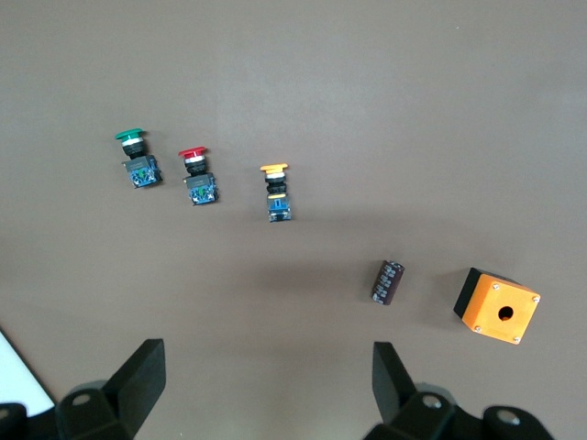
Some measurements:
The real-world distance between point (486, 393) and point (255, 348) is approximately 389mm.
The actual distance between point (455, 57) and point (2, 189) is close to 683mm.
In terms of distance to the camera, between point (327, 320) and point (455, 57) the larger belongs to point (327, 320).
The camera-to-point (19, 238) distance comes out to 541mm.
